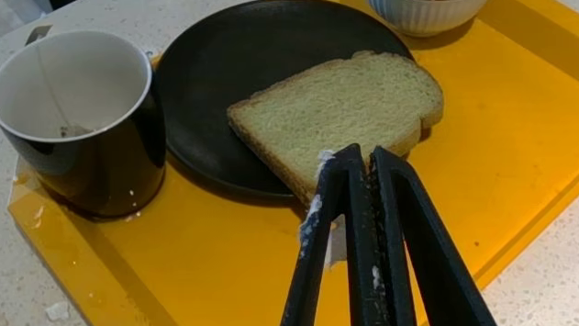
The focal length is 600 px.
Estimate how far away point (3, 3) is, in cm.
186.8
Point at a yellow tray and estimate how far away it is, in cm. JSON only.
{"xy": [173, 275], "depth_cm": 37.7}
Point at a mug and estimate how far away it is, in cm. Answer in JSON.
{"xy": [72, 94], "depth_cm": 38.1}
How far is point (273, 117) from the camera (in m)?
0.414
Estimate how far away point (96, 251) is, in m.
0.357
